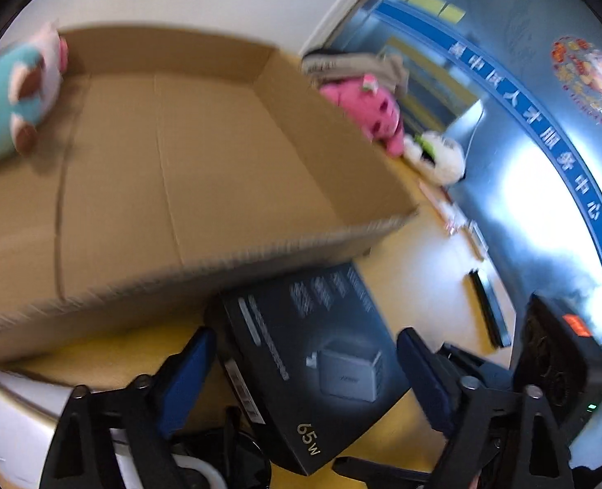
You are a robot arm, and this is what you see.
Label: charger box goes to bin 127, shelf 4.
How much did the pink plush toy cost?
Can't tell from the photo

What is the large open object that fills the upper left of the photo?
A cardboard box

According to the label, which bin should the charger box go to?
Bin 127

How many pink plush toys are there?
One

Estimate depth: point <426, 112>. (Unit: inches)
It's roughly 27in from the lens.

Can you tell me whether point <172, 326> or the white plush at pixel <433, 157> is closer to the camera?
Point <172, 326>, I think.

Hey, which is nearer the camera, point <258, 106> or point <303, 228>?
That would be point <303, 228>.

